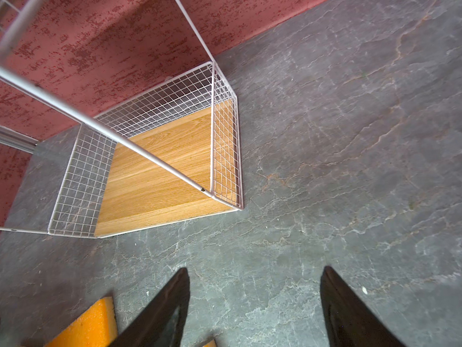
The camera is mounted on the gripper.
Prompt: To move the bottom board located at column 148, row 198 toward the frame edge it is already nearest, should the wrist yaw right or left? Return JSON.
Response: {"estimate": "right"}

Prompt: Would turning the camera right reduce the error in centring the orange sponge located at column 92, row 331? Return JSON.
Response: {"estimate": "no"}

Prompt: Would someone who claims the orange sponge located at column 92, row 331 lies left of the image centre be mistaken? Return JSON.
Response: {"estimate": "no"}

